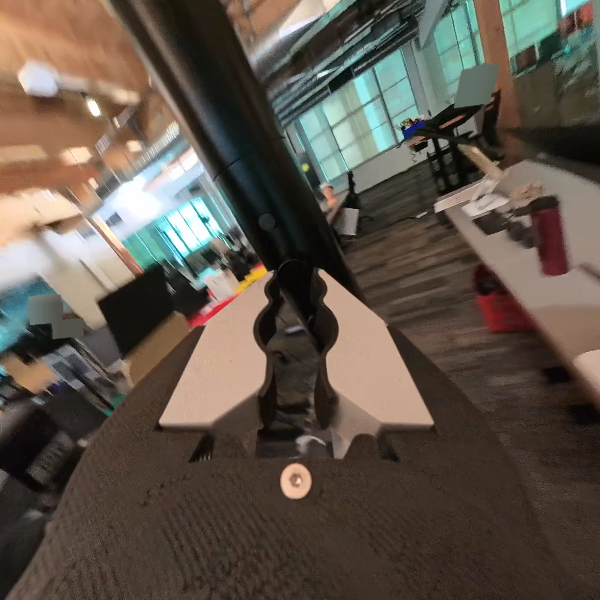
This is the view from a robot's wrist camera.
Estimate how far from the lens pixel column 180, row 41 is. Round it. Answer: 0.1 metres.
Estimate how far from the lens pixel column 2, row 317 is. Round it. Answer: 4.9 metres.
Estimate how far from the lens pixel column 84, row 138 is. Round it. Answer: 3.7 metres.
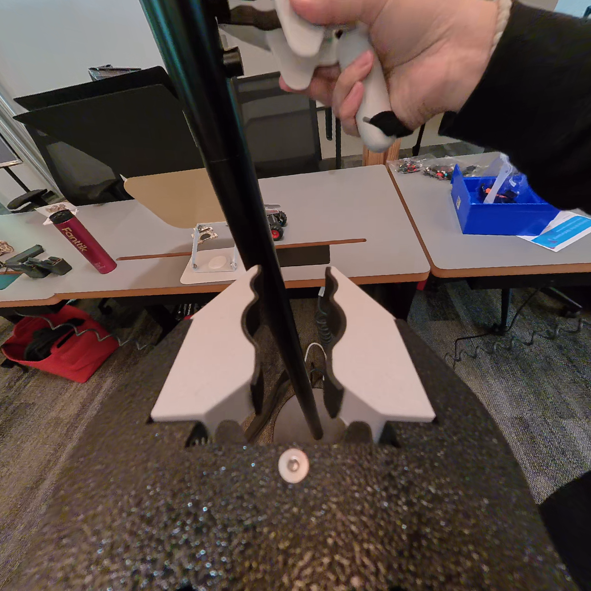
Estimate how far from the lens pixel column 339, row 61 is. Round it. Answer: 0.2 metres.
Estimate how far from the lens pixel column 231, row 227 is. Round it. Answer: 0.3 metres.
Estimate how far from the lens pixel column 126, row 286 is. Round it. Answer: 0.8 metres.
